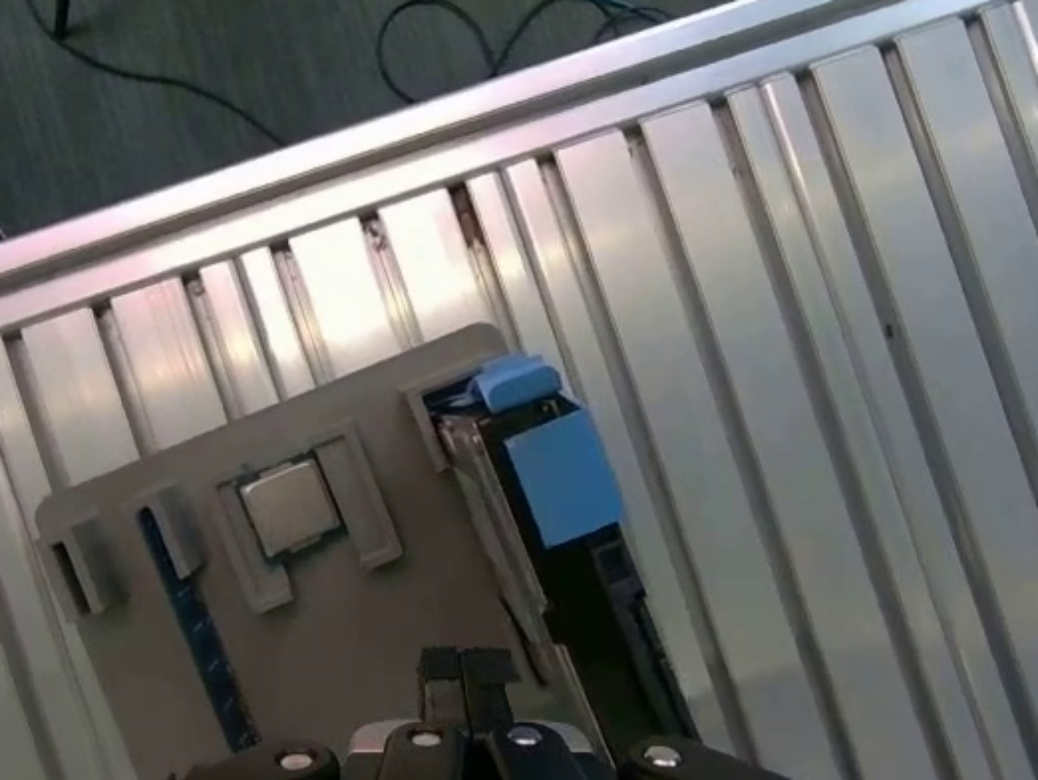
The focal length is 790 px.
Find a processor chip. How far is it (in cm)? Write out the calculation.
Position in the image: (281, 508)
Opposite edges: (274, 467), (305, 545)
Apparent size = sqrt((305 - 274)^2 + (545 - 467)^2) = 84 px
Real size: about 3.3 cm
Distance = focal length * real size / apparent size = 790 * 3.3 / 84 = 31.0 cm
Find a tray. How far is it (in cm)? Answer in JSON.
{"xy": [354, 621], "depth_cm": 32.3}
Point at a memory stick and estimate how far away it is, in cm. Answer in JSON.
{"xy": [197, 637], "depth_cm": 30.4}
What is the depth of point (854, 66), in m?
0.342
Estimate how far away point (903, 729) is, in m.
0.334
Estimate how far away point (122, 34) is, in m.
1.181
